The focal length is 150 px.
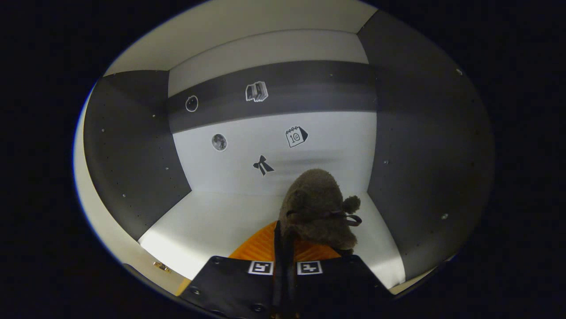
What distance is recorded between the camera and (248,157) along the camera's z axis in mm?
290

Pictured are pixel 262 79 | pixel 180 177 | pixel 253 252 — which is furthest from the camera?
pixel 180 177

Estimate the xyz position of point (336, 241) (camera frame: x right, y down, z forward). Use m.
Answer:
(0.045, 0.076, 0.097)

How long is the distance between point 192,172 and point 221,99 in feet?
0.765

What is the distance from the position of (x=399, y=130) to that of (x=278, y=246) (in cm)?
22.4

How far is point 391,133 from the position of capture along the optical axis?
174 mm

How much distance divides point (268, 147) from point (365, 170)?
0.213m

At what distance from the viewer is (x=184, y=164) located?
32.4 centimetres

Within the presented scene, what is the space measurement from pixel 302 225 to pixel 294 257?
0.115 feet

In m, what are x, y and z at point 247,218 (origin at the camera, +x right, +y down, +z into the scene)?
(-0.068, 0.121, 0.244)

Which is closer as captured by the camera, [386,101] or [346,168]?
[386,101]

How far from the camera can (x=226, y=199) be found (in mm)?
312

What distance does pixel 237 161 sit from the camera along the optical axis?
0.297 metres

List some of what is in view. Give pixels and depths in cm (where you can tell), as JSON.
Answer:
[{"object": "white shelf", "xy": [212, 226], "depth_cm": 22.1}, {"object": "fuzzy brown shoe", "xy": [315, 208]}, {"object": "back wall", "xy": [269, 151], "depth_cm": 27.9}]

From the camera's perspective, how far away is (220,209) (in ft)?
0.897

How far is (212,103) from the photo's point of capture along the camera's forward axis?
252 mm

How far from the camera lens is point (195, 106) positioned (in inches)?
10.08

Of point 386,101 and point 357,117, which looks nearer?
point 386,101
